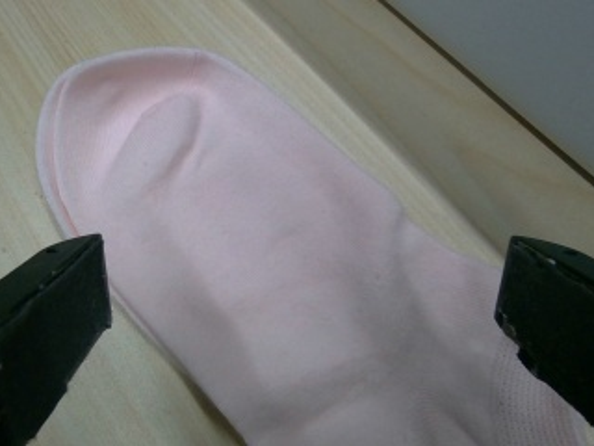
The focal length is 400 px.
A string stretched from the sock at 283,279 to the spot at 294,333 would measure 0.7 in.
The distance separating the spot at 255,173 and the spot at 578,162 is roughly 4.2 in.
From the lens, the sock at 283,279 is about 5.0 in away.
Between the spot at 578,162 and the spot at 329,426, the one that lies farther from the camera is the spot at 578,162.
